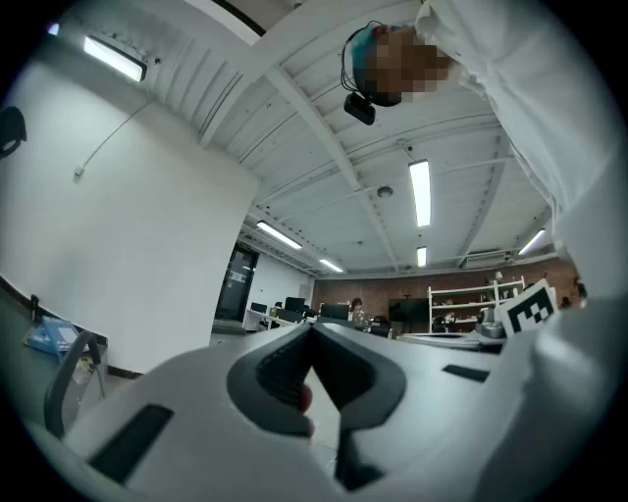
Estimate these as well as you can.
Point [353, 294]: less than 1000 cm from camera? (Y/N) Y
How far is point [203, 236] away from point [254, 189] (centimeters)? 103 cm
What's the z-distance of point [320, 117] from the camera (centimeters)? 116 cm
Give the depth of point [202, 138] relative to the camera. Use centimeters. 126 cm
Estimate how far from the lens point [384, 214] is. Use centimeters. 249 cm
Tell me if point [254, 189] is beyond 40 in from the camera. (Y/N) Y
